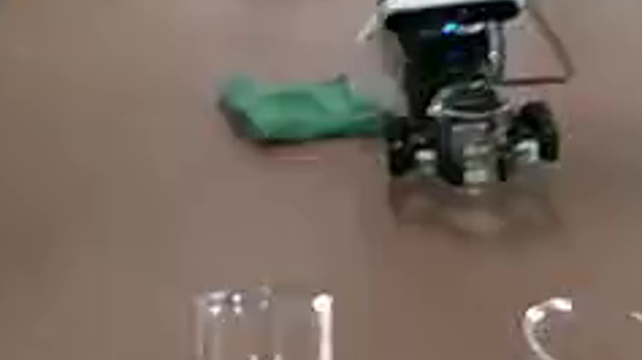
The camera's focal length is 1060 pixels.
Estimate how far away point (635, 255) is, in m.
0.81
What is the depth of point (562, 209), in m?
0.86
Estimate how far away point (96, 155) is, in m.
0.89
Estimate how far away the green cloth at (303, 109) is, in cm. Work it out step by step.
True size ≈ 15.1 cm
Opposite edges: (223, 109), (383, 109)
Size in pixels = 383 - 223 = 160 px
Depth = focal length · true size / size in pixels = 1060 · 15.1 / 160 = 100.0 cm
